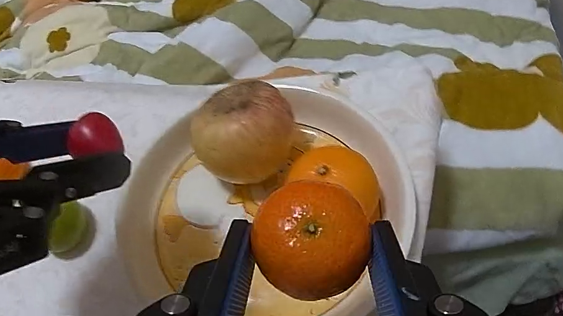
Width of the small orange fruit @ (x=308, y=229) please.

approximately 3.4 cm

Q: distance between the green fruit @ (x=71, y=223) and the small orange fruit @ (x=308, y=229)?

approximately 23.5 cm

